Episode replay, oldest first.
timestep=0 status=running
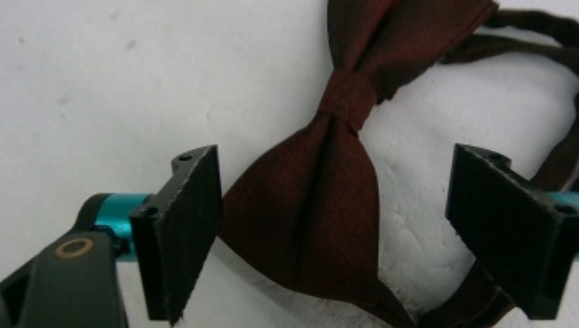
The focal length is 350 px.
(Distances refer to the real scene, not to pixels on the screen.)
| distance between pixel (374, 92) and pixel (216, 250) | 75 mm |
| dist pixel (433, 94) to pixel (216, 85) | 80 mm |
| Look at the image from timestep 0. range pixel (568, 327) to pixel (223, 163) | 126 mm |
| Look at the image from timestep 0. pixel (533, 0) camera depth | 127 mm |
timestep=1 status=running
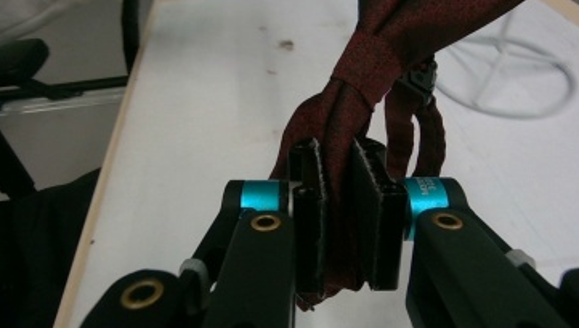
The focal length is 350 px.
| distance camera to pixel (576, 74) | 328 mm |
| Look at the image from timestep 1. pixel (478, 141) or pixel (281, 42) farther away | Pixel (281, 42) |
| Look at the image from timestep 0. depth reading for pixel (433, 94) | 124 mm |
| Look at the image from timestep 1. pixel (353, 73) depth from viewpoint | 84 mm |
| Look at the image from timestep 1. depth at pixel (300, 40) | 410 mm |
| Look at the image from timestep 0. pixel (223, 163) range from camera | 125 mm |
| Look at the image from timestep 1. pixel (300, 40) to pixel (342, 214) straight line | 356 mm |
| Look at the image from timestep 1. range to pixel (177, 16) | 481 mm |
